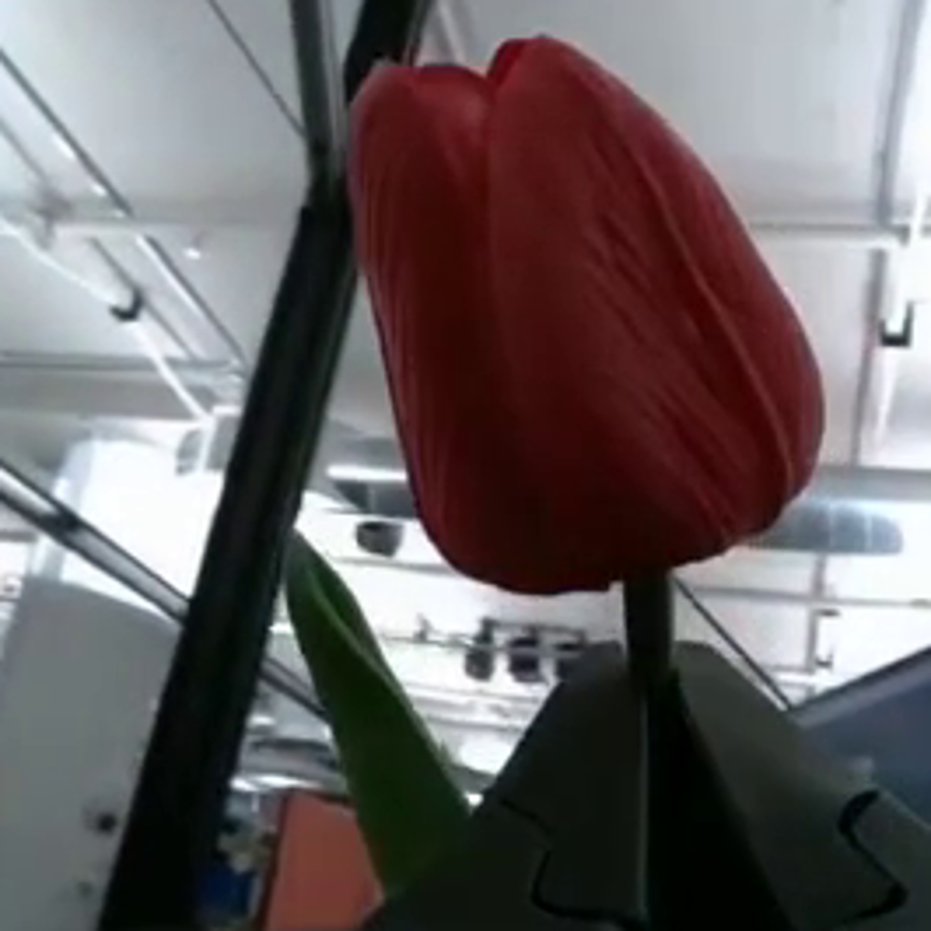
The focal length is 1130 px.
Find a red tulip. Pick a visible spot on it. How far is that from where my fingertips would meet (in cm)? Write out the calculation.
Where the fingertips would meet: at (650, 700), depth ~ 10.9 cm
Red tulip: at (600, 355), depth ~ 9.6 cm
Forward = object depth - fingertip depth = 9.6 - 10.9 = -1.3 cm
Right of the fingertips ~ -0.5 cm
Down from the fingertips ~ -3.1 cm
Total distance = sqrt(forward**2 + right**2 + down**2) = sqrt((-1.3)**2 + (-0.5)**2 + (-3.1)**2) = 3.4 cm
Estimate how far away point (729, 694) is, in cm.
9.1
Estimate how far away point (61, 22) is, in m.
2.419
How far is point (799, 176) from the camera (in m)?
2.538
